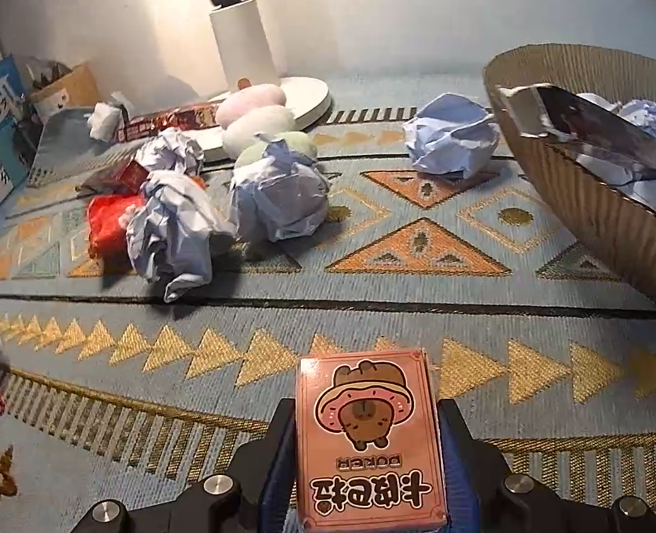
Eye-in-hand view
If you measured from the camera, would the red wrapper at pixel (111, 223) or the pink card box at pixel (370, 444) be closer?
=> pink card box
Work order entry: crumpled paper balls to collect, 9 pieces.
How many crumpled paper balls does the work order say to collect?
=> The work order says to collect 9 pieces.
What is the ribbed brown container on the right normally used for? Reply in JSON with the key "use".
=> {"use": "holding or storing things"}
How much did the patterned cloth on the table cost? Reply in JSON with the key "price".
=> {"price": "can't tell from the photo"}
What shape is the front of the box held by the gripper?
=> The front of the box is a rectangle.
